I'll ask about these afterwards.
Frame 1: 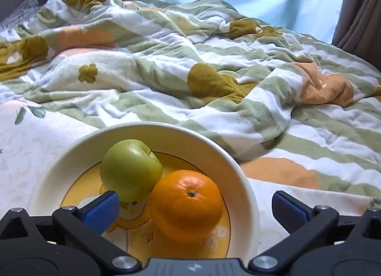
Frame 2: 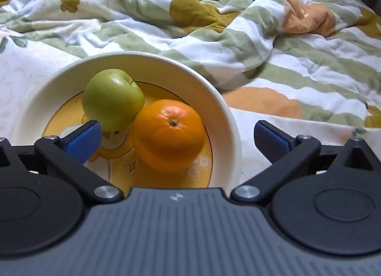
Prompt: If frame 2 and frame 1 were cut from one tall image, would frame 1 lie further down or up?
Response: Up

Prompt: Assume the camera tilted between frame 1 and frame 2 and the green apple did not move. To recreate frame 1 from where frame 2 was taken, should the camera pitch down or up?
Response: Up

